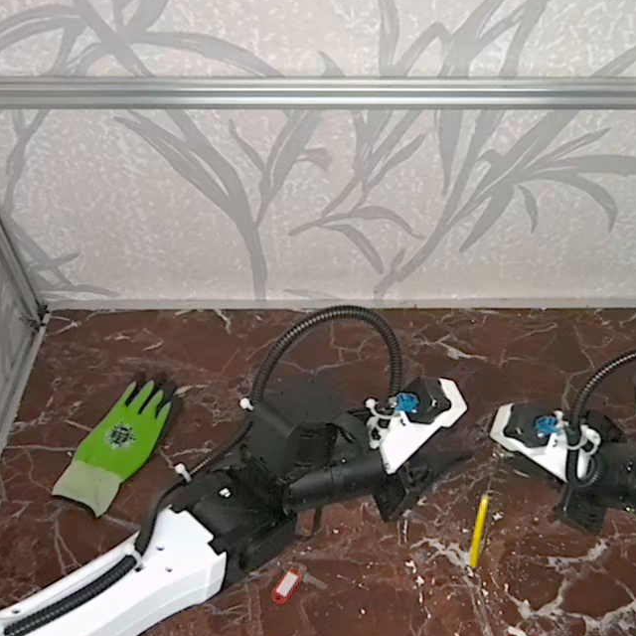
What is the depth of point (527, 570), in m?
0.940
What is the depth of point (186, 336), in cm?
120.2
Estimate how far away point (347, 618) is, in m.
0.902
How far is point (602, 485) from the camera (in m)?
0.620
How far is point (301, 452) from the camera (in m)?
0.577
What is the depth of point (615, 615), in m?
0.903
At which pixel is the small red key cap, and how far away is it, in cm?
(292, 580), 92.6 cm
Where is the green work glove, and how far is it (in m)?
(121, 443), 1.048 m
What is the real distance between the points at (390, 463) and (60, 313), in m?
0.818
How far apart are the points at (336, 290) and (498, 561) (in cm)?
53.8
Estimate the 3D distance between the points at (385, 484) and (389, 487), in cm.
1.5
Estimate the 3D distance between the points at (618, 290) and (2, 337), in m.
1.042
